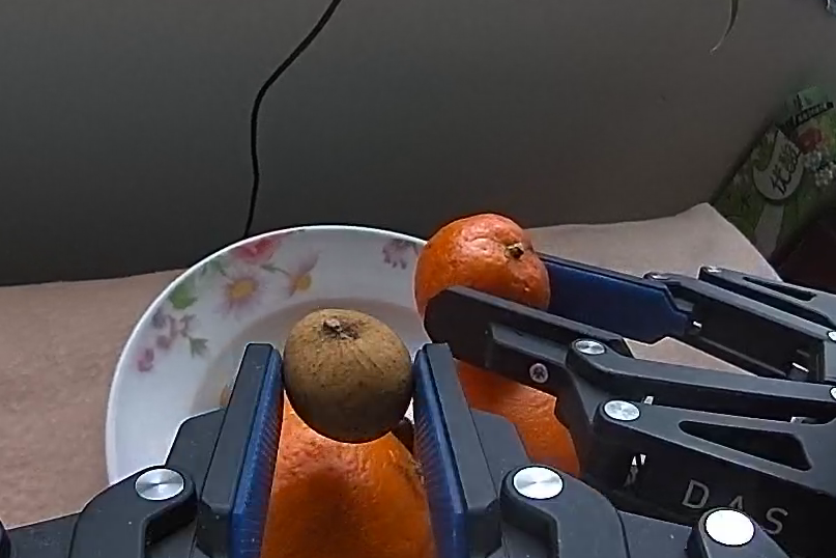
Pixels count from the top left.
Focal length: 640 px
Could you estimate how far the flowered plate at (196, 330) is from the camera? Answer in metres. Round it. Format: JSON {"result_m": 0.20}
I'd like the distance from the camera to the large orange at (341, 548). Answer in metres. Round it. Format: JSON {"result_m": 0.12}
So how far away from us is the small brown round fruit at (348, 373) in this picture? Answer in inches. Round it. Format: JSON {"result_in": 4}
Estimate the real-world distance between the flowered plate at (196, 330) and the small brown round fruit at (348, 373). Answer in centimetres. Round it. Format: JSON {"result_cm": 11}
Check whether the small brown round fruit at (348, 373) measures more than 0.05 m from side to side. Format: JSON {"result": false}
